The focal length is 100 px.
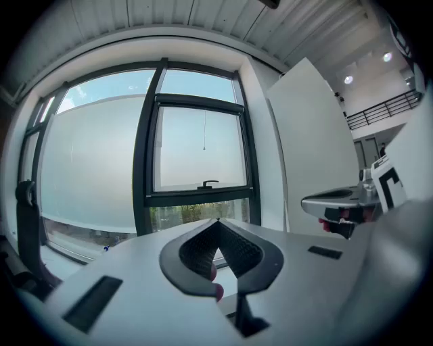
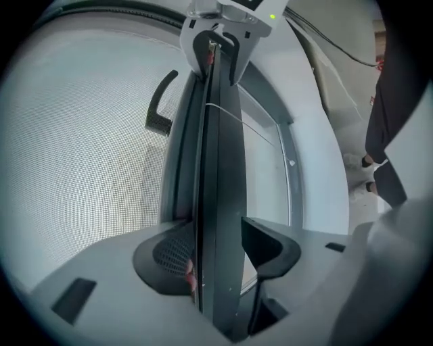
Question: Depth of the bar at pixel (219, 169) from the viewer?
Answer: 13.4 cm

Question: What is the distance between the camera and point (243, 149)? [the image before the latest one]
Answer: 95.1 cm

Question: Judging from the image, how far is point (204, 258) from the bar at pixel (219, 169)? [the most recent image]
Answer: 12.2 cm

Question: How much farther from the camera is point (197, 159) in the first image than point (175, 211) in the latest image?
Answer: 72.9 cm

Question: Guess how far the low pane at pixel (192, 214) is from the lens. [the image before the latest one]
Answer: 79.3 cm

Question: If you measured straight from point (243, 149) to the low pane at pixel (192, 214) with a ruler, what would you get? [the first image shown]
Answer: 74.4 cm

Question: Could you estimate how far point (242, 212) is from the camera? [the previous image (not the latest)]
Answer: 95.8 cm

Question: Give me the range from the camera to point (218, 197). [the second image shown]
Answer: 12.4 cm

